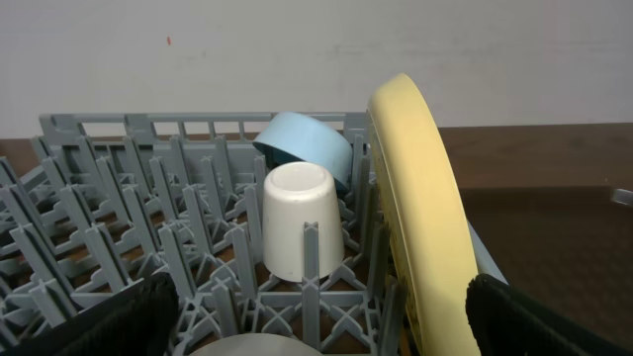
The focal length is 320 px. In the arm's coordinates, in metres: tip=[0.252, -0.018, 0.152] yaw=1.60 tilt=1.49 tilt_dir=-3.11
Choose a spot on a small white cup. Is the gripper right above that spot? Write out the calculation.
Small white cup: at (300, 191)
Going straight down, the gripper lands: below the picture
Gap right in the picture ≈ -0.014 m
Gap up in the picture ≈ 0.140 m
Picture right, in the arm's axes = (cos(yaw), sin(yaw)) = (cos(1.60), sin(1.60)) = (-0.029, 1.000)
Picture up, in the arm's axes = (-sin(yaw), cos(yaw)) = (-1.000, -0.029)
Move = gap right × picture right + gap up × picture up = -0.014 × (-0.029, 1.000) + 0.140 × (-1.000, -0.029) = (-0.140, -0.018) m
Target = tip + move = (0.252, -0.018) + (-0.140, -0.018) = (0.112, -0.036) m
Distance to move = √((-0.140)² + (-0.018)²) = 0.141 m
Lined up (within 0.02 m)? 0.141 ≥ 0.02, so no
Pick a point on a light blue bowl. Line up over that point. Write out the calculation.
Light blue bowl: at (298, 138)
Going straight down, the gripper lands: below the picture
Gap right in the picture ≈ -0.021 m
Gap up in the picture ≈ 0.230 m
Picture right, in the arm's axes = (cos(yaw), sin(yaw)) = (cos(1.60), sin(1.60)) = (-0.029, 1.000)
Picture up, in the arm's axes = (-sin(yaw), cos(yaw)) = (-1.000, -0.029)
Move = gap right × picture right + gap up × picture up = -0.021 × (-0.029, 1.000) + 0.230 × (-1.000, -0.029) = (-0.229, -0.028) m
Target = tip + move = (0.252, -0.018) + (-0.229, -0.028) = (0.023, -0.046) m
Distance to move = √((-0.229)² + (-0.028)²) = 0.231 m
Lined up already (within 0.02 m)? 0.231 ≥ 0.02, so no
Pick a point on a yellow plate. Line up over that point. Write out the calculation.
Yellow plate: at (431, 246)
Going straight down, the gripper lands: below the picture
Gap right in the picture ≈ 0.045 m
Gap up in the picture ≈ 0.030 m
Picture right, in the arm's axes = (cos(yaw), sin(yaw)) = (cos(1.60), sin(1.60)) = (-0.029, 1.000)
Picture up, in the arm's axes = (-sin(yaw), cos(yaw)) = (-1.000, -0.029)
Move = gap right × picture right + gap up × picture up = 0.045 × (-0.029, 1.000) + 0.030 × (-1.000, -0.029) = (-0.031, 0.044) m
Target = tip + move = (0.252, -0.018) + (-0.031, 0.044) = (0.221, 0.026) m
Distance to move = √((-0.031)² + 0.044²) = 0.054 m
Lined up already (within 0.02 m)? 0.054 ≥ 0.02, so no
